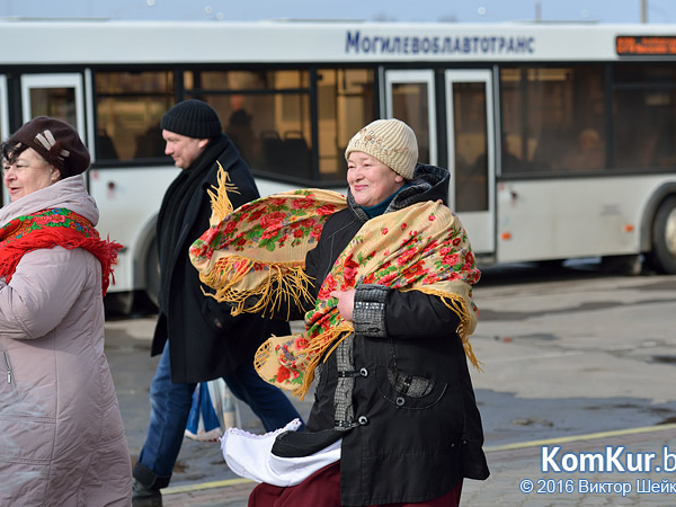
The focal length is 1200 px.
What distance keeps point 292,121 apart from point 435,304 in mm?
10103

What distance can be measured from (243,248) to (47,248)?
0.85 meters

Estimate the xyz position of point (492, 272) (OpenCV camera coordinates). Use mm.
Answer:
(2172, 261, 16901)

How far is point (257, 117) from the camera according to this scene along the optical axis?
13.2 metres

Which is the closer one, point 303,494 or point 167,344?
point 303,494

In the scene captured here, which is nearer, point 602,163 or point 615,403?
point 615,403

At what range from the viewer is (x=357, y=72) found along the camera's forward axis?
13.9 meters

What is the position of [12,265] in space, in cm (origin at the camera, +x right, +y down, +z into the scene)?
(-100, 4, 369)

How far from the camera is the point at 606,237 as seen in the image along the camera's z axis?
15226mm

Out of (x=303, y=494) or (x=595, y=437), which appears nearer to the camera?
(x=303, y=494)

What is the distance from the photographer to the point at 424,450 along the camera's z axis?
349cm

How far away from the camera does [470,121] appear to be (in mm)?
14435

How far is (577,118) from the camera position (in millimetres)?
15233

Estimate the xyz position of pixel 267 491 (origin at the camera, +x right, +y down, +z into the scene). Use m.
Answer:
(-0.21, 0.72, 3.66)

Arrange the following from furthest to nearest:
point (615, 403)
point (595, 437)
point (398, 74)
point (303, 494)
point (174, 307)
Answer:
point (398, 74) → point (615, 403) → point (595, 437) → point (174, 307) → point (303, 494)

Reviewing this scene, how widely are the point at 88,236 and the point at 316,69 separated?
1000 cm

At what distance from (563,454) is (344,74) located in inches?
319

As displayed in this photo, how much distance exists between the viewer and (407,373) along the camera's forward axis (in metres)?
3.53

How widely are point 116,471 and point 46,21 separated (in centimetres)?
915

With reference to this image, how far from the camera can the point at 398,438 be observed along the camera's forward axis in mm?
3484

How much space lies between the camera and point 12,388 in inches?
144

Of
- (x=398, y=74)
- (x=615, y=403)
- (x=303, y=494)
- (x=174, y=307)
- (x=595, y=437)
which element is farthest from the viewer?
(x=398, y=74)

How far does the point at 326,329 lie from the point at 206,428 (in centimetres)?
248
